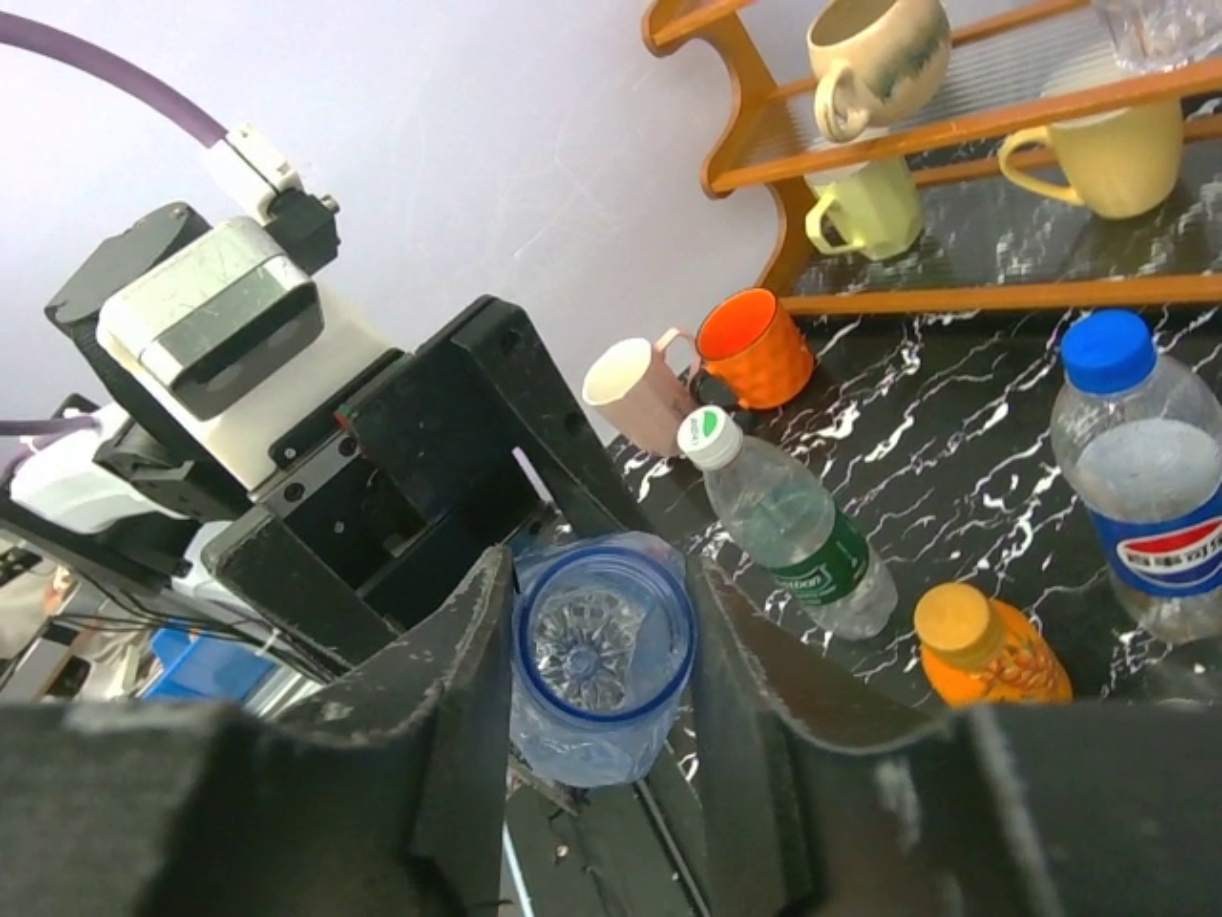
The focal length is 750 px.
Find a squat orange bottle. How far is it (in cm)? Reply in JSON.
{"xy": [982, 650], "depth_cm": 37.4}
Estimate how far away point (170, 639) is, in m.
1.125
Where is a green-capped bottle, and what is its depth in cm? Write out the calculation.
Position in the image: (774, 507)
Edge pixels: (750, 557), (821, 486)
Size in pixels = √((821 - 750)² + (557 - 486)²) = 100 px
Physical size ≈ 6.2 cm
Distance from the camera = focal length × physical size / size in pixels = 750 × 6.2 / 100 = 46.5 cm
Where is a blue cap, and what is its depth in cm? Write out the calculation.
Position in the image: (1110, 354)
Edge pixels: (1095, 313), (1121, 391)
Size in pixels = √((1121 - 1095)² + (391 - 313)²) = 82 px
Physical size ≈ 3.3 cm
Distance from the camera = focal length × physical size / size in pixels = 750 × 3.3 / 82 = 30.2 cm
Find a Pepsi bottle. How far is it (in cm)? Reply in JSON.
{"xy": [1135, 415], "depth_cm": 29.6}
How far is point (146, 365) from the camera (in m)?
0.168
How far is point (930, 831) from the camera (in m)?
0.031
